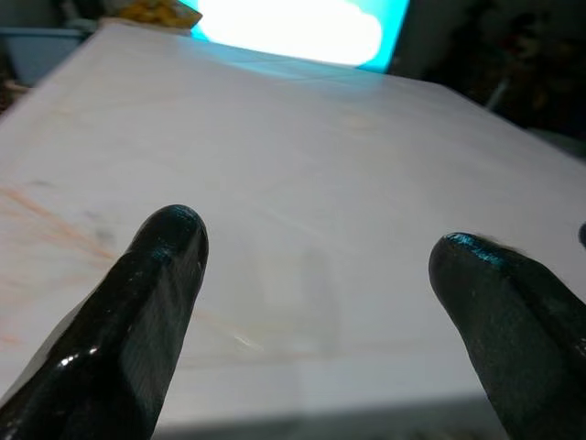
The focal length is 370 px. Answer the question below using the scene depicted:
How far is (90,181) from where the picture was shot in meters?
0.27

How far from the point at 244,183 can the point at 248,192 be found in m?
0.01

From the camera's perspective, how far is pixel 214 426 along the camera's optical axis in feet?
0.52

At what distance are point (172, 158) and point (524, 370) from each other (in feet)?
1.01

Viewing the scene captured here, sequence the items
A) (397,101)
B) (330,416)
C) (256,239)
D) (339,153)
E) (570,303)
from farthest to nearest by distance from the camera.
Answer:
(397,101), (339,153), (256,239), (330,416), (570,303)

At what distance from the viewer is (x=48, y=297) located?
189mm

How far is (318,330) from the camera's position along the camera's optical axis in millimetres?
206

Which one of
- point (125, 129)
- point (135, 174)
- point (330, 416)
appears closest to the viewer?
point (330, 416)

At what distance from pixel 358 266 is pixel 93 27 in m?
1.18

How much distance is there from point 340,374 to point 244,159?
0.22 meters

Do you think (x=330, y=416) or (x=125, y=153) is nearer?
(x=330, y=416)

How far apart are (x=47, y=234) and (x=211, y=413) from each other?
0.496ft

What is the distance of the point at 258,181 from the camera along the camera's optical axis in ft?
1.04

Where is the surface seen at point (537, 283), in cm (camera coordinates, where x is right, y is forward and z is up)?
(4.6, 7.1, -1.2)

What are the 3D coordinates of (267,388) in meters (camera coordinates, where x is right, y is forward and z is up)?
(-0.014, 0.175, -0.080)

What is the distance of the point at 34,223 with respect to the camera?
0.749 ft

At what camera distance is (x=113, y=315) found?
0.06m

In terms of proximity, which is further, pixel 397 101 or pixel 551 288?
pixel 397 101

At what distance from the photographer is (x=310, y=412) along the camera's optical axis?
17.1 centimetres

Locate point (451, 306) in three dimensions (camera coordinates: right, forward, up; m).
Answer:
(0.040, 0.096, -0.022)

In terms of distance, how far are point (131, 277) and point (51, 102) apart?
0.40 m

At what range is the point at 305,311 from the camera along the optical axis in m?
0.21

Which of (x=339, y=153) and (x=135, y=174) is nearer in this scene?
(x=135, y=174)
